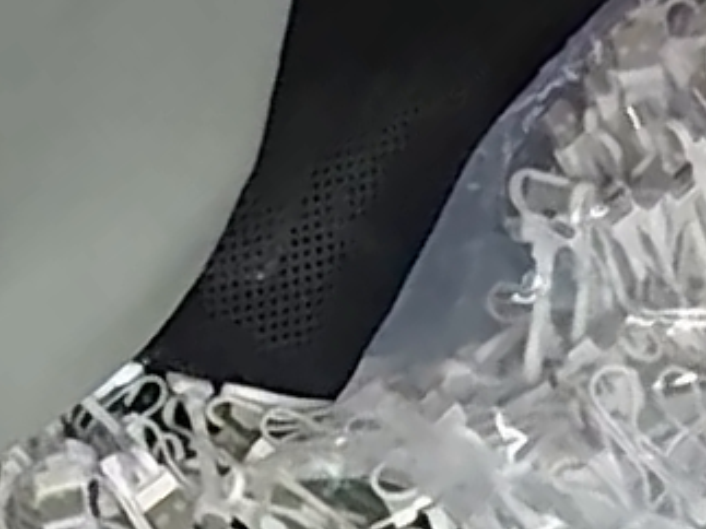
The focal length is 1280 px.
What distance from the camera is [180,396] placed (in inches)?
17.31

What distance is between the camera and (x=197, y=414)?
1.423 feet

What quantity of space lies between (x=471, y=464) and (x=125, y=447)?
0.109m

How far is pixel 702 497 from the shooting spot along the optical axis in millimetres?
379

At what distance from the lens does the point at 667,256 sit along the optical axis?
15.25 inches

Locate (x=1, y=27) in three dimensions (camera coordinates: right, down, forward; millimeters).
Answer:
(-77, -52, 293)

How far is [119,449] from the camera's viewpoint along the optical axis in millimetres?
412

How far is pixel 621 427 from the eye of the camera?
38.5 cm

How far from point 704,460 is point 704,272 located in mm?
58

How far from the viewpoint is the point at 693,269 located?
1.271 ft

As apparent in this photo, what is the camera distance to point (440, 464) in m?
0.403

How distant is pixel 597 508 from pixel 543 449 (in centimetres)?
2.4

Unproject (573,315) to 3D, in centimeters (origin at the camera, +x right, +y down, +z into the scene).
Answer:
(6.9, 1.6, 39.4)

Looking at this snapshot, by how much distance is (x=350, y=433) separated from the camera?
41.8cm

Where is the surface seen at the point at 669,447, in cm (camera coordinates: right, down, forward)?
(9.7, 5.6, 38.4)
